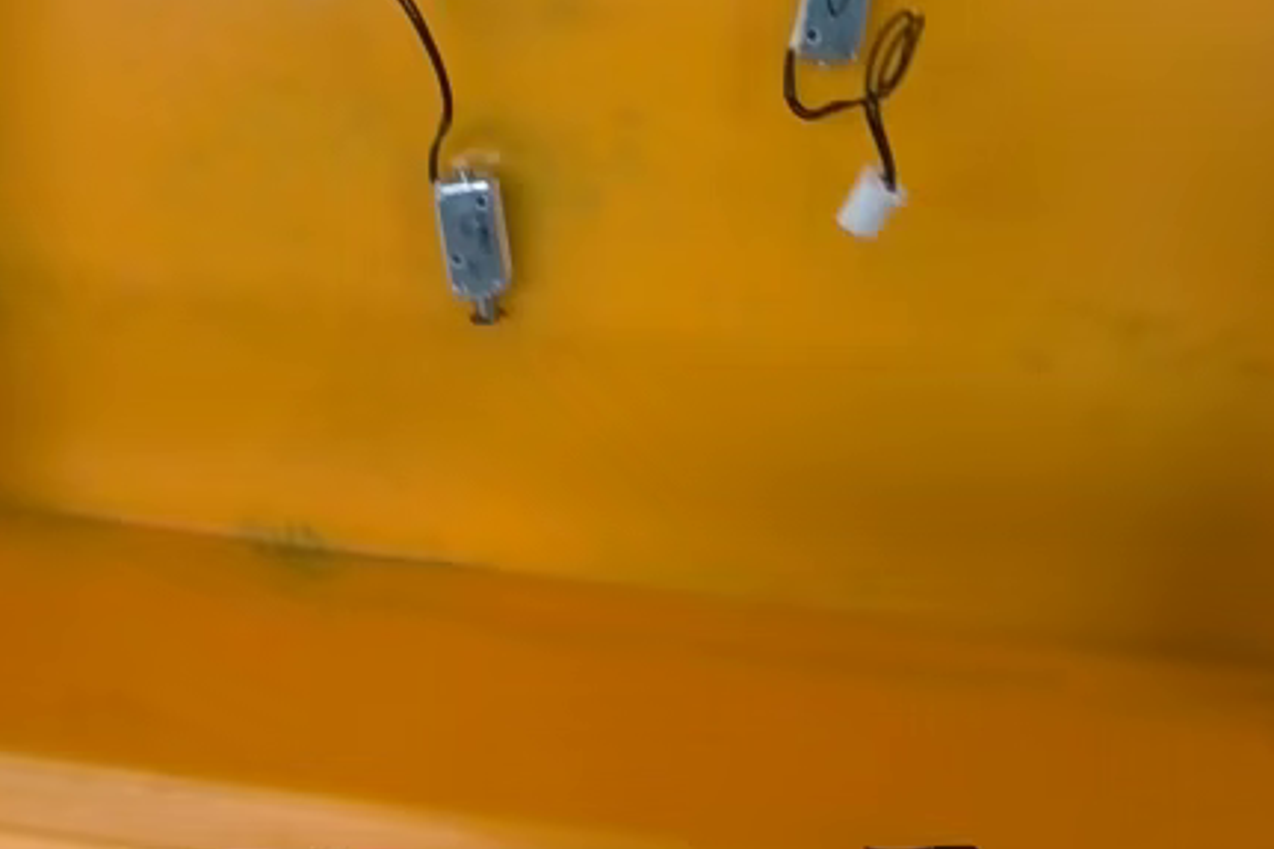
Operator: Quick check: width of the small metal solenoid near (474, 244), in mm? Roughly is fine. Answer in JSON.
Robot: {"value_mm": 12}
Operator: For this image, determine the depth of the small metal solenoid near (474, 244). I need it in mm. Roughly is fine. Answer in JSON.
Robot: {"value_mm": 208}
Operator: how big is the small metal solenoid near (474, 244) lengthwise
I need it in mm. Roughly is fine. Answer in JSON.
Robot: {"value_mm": 30}
